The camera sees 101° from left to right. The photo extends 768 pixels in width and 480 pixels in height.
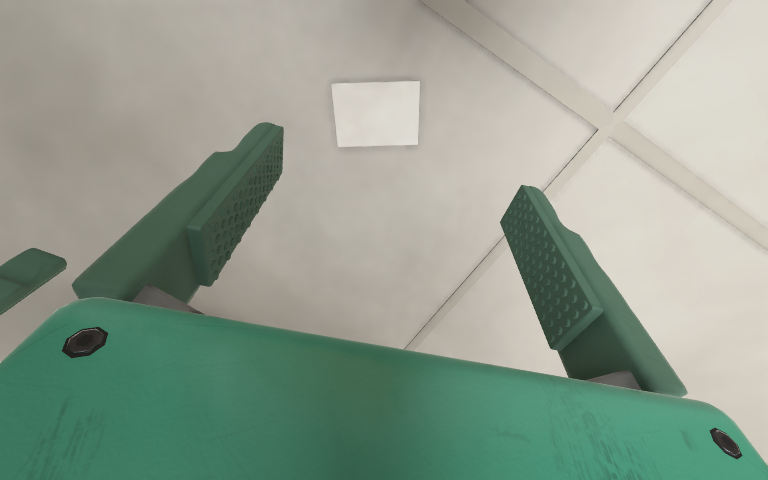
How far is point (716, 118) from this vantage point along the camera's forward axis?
0.265 metres

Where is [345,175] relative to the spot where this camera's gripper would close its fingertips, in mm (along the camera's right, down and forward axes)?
(-43, -31, 146)

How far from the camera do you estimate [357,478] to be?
0.036m

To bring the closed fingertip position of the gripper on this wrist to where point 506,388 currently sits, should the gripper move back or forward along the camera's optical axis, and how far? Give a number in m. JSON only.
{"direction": "back", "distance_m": 0.095}

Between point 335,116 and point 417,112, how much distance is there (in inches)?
2.63

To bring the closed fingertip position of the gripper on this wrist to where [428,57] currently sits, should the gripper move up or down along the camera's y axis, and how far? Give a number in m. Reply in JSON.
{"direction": "up", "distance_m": 0.110}

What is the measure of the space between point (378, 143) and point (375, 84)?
4.5 cm

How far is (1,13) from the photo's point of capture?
0.226 m

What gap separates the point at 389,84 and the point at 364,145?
52mm

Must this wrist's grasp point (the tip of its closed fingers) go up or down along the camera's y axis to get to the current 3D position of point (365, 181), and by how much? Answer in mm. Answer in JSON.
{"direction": "up", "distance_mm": 26}

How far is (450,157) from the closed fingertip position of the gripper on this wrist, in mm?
154

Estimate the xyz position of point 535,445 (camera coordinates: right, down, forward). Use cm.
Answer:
(2.1, 2.8, 4.3)

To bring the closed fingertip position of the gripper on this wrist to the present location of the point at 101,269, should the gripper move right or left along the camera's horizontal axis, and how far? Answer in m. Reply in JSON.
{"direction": "left", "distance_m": 0.063}

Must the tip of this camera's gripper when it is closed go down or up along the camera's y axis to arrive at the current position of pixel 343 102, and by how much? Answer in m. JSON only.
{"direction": "up", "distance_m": 0.082}

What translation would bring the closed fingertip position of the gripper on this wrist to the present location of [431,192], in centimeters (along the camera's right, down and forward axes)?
(3.7, -1.7, 15.5)

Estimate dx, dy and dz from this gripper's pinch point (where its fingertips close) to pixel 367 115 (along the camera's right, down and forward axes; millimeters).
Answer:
(-21, -74, 116)

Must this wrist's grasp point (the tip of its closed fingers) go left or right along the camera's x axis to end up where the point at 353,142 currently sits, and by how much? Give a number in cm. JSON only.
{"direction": "left", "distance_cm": 3.4}

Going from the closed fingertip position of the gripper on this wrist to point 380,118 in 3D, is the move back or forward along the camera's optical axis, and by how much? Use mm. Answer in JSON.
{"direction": "forward", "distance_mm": 117}

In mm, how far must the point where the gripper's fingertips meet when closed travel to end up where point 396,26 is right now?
154

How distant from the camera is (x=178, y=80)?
0.815 feet
